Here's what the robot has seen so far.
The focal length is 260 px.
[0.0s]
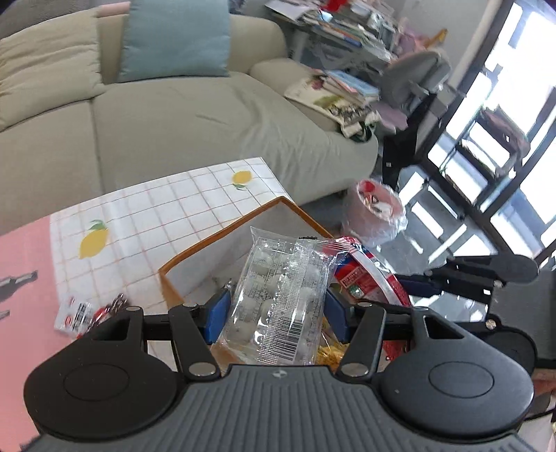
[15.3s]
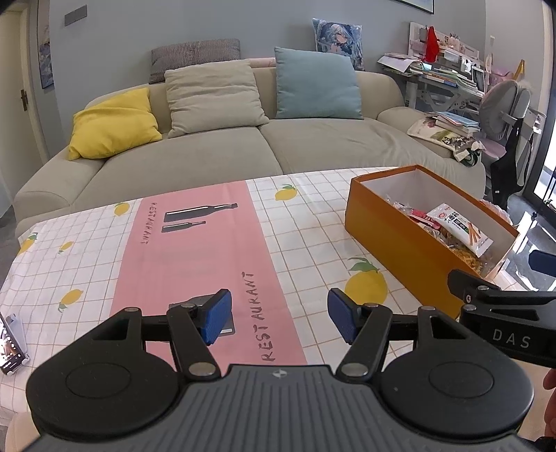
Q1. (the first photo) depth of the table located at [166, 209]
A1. approx. 46.0 cm

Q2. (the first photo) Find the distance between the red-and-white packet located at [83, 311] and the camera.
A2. approx. 28.5 cm

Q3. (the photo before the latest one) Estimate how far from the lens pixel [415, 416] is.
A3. approx. 3.9 cm

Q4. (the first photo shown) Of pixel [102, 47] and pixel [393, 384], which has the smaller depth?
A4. pixel [393, 384]

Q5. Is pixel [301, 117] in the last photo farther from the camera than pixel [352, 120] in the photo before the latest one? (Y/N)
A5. Y

